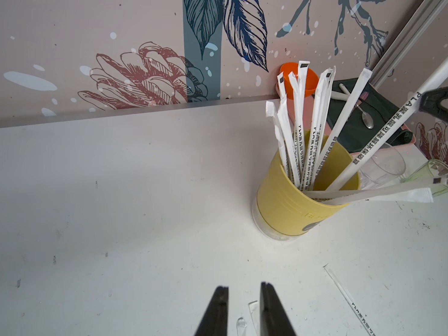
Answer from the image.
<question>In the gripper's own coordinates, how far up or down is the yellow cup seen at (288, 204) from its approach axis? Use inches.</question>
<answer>2.4 in down</answer>
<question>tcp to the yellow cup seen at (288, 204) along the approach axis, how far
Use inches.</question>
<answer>Approx. 6.2 in</answer>
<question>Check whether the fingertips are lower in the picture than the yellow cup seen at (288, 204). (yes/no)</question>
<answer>Yes</answer>
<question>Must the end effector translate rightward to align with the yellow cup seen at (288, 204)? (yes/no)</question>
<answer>Yes</answer>
